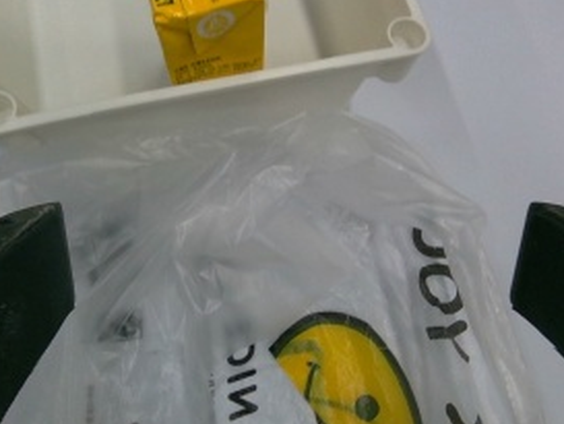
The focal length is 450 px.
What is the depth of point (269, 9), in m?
0.286
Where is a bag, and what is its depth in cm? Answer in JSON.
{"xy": [294, 305], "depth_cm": 22.9}
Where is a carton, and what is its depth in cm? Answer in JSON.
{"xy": [205, 7], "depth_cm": 15.4}
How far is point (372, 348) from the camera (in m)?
0.224
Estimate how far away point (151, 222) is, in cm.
20.6
